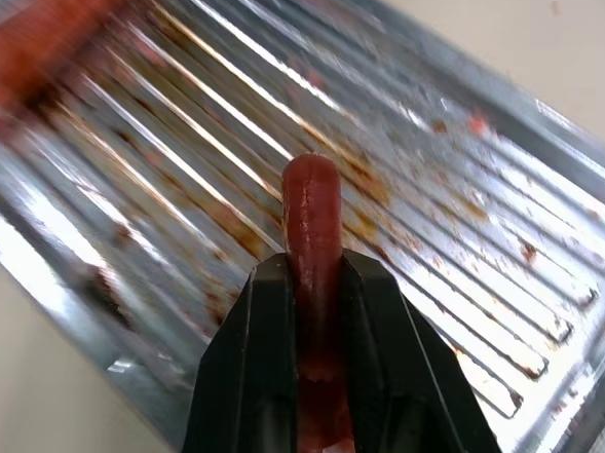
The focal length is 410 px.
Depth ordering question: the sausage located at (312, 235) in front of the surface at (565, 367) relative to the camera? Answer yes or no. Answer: Yes
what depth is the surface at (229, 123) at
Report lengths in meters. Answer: About 0.143 m
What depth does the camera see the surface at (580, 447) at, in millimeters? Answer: About 108 mm
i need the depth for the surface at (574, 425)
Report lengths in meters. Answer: About 0.110 m
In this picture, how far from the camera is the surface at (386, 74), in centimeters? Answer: About 15.0 cm
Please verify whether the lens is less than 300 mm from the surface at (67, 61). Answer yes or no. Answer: Yes
